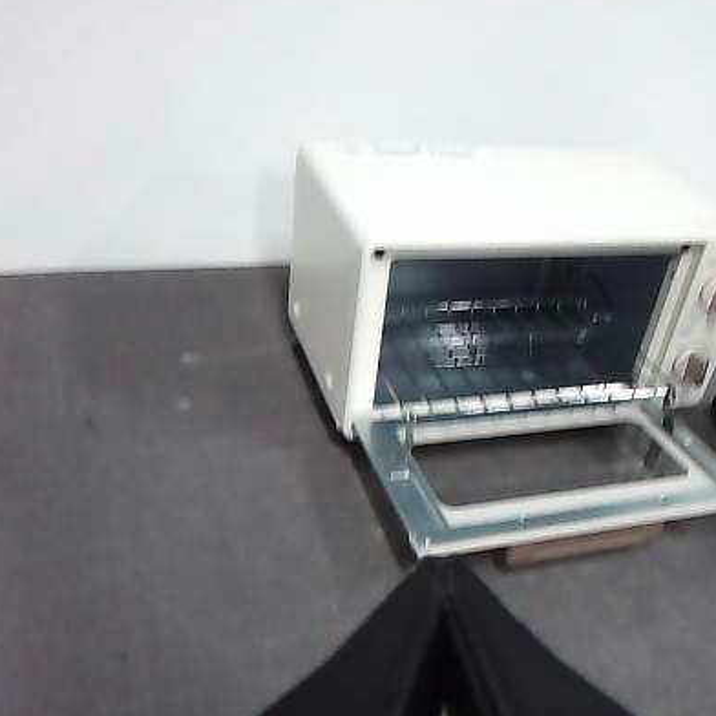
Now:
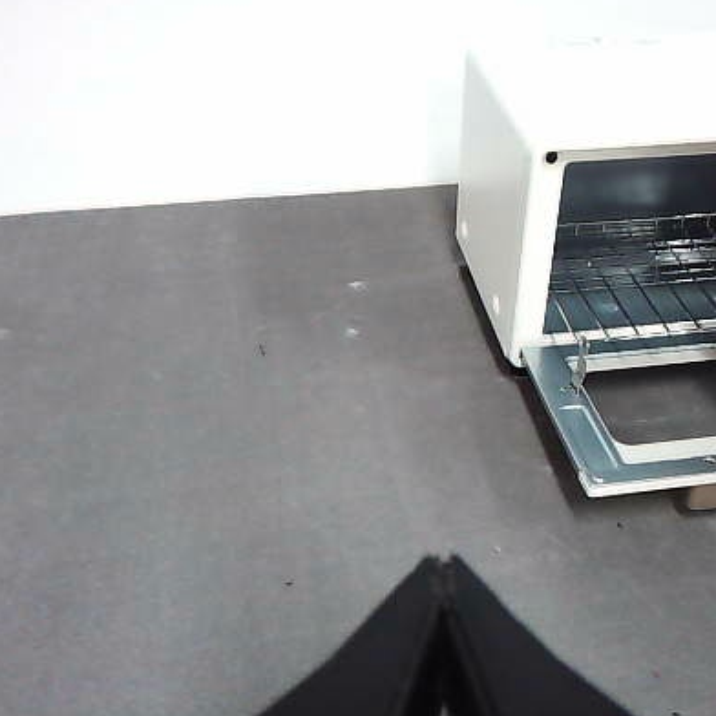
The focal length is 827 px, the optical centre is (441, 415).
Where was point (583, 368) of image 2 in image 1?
[411, 440]
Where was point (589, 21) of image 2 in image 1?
[407, 127]
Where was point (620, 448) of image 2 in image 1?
[445, 512]
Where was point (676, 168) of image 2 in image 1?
[487, 268]
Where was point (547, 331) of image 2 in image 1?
[377, 406]
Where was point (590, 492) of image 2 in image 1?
[420, 552]
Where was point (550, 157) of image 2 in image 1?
[378, 254]
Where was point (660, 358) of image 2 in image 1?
[478, 432]
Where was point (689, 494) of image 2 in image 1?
[507, 551]
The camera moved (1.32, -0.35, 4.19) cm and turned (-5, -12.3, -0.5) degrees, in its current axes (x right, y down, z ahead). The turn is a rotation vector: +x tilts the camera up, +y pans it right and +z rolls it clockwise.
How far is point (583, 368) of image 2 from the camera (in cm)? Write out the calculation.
In image 1: (411, 440)
Lens distortion: small
Without the rotation = (411, 440) rotated by (5, 12.3, 0.5) degrees = (590, 368)
Shift in x = 590 - 583 = 7 px, too small to triangulate
Estimated depth ≈ 59.9 cm
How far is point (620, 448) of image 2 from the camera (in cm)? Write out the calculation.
In image 1: (445, 512)
Lens distortion: small
Without the rotation = (445, 512) rotated by (5, 12.3, 0.5) degrees = (624, 441)
Shift in y = 441 - 448 = -7 px, too small to triangulate
Estimated depth ≈ 53.6 cm
